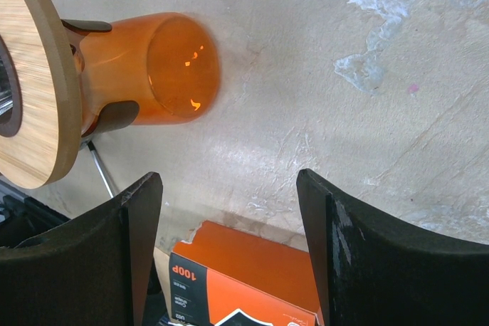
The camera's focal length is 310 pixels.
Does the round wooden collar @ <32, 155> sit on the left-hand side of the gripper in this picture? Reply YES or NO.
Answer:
YES
